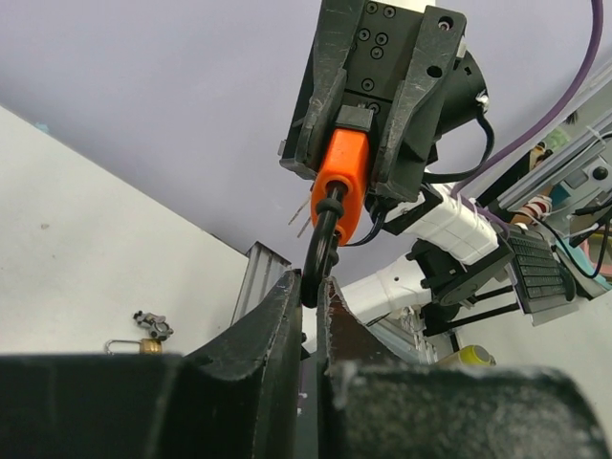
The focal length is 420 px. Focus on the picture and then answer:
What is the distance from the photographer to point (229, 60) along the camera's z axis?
0.696 metres

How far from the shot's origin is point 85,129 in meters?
0.774

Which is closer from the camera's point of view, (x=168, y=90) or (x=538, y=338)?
(x=168, y=90)

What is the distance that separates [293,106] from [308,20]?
0.140 meters

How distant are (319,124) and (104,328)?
52.4 centimetres

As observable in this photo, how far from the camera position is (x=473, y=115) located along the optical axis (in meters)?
0.300

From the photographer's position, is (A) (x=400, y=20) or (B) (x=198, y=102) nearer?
(A) (x=400, y=20)

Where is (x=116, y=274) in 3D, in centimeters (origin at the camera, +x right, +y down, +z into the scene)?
(-28.7, 6.9, 63.9)

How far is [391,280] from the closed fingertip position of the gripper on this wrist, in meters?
0.443

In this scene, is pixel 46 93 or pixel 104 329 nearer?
pixel 104 329

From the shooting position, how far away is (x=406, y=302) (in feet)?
1.877

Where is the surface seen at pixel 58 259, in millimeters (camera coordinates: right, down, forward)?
(-348, 43, 595)

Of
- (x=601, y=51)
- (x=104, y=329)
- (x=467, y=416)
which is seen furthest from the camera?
(x=601, y=51)

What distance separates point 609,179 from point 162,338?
749 mm

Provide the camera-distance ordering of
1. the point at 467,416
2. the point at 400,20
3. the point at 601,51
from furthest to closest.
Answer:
the point at 601,51
the point at 400,20
the point at 467,416

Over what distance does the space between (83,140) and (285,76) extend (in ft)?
1.302

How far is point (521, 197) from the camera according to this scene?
2.379ft

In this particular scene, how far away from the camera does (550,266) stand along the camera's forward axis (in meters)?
0.846

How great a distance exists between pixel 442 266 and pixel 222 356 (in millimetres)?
514

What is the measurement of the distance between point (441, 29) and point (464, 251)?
1.116 feet

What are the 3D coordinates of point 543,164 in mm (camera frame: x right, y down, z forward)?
(418, -113, 705)

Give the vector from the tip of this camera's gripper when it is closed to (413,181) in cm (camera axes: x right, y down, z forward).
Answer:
(5.4, -4.4, 6.3)

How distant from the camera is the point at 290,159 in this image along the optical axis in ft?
0.588

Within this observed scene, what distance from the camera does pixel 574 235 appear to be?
1.940 feet

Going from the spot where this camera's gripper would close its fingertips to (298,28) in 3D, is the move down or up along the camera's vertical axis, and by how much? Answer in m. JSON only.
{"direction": "up", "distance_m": 0.340}

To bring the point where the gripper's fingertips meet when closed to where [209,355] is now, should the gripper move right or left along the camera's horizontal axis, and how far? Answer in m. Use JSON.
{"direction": "left", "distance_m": 0.020}

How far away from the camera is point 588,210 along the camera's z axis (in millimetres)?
601
